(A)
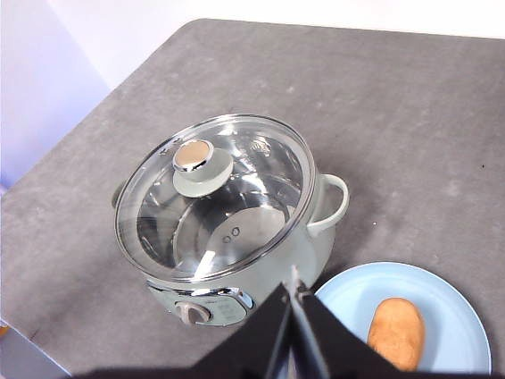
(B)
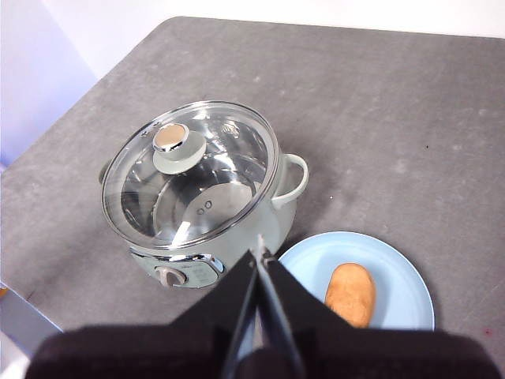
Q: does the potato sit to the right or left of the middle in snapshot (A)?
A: Right.
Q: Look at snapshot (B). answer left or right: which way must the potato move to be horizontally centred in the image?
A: Left.
